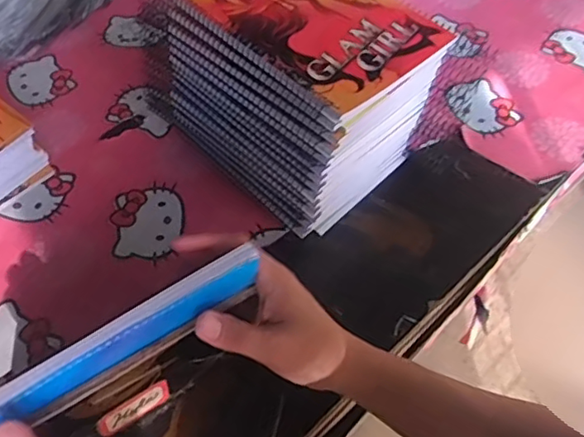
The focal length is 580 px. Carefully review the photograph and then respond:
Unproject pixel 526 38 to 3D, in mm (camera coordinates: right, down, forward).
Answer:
(304, -241, 808)

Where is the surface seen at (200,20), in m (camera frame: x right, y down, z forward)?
(-0.080, -0.173, 0.487)

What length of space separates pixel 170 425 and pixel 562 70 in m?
0.639

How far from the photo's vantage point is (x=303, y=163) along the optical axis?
1.638 feet

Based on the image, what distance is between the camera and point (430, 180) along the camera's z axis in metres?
0.629

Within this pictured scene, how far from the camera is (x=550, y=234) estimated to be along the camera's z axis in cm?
166.6

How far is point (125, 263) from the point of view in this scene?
1.746 feet

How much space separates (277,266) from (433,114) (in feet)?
0.890

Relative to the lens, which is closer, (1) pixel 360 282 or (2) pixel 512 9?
(1) pixel 360 282

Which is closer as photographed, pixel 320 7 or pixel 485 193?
pixel 320 7

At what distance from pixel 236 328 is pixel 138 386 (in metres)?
0.078

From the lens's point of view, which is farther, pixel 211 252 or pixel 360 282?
pixel 360 282

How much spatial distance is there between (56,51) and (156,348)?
0.479 metres

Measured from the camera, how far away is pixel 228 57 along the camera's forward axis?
48.5 cm

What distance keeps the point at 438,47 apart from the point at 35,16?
466mm

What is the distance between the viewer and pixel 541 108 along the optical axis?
726mm

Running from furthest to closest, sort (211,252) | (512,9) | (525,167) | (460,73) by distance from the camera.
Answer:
(512,9), (460,73), (525,167), (211,252)

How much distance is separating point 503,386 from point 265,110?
4.215 feet

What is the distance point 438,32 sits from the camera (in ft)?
1.676

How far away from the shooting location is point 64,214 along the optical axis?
0.553 m

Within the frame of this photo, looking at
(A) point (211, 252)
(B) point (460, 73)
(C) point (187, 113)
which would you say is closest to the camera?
(A) point (211, 252)

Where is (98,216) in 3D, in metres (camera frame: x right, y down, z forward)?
(-0.195, -0.002, 0.557)

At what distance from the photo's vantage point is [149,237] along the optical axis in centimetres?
55.2
